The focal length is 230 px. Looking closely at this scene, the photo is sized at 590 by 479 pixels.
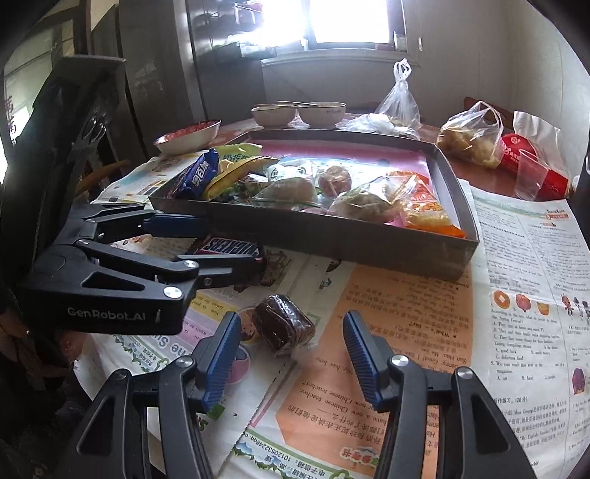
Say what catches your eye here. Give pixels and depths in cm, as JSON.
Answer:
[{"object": "small dark wrapped cake", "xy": [282, 325], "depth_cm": 10.9}, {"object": "red-patterned bowl", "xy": [188, 136], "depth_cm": 42.0}]

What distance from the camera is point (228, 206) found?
17.3cm

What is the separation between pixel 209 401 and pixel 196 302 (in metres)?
0.101

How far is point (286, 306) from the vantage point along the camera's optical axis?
0.117 metres

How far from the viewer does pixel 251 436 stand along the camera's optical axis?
8.2 centimetres

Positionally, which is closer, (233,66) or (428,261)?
(428,261)

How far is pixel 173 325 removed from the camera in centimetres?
7.9

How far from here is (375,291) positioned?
0.147 meters

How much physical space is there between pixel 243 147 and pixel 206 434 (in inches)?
11.66

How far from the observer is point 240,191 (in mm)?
202

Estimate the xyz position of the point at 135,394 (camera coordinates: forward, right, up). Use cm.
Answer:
(5.4, -5.8, -5.4)

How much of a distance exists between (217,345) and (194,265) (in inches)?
1.57

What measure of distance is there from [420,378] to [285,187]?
0.445 ft

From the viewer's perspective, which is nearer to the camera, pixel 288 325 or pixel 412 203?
pixel 288 325

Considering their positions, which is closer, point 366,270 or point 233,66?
point 366,270

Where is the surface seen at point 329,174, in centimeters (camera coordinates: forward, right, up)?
(19.3, 3.0, 5.6)

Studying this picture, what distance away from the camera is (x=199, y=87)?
0.788 meters

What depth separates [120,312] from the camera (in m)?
0.067
